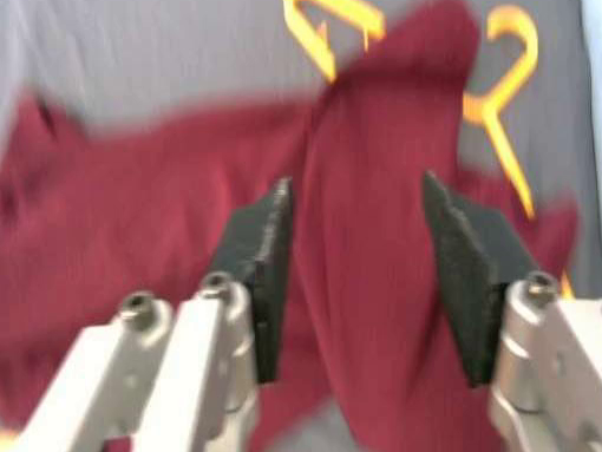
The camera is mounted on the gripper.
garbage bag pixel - not in this picture
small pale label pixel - not in frame
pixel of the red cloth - <360, 222>
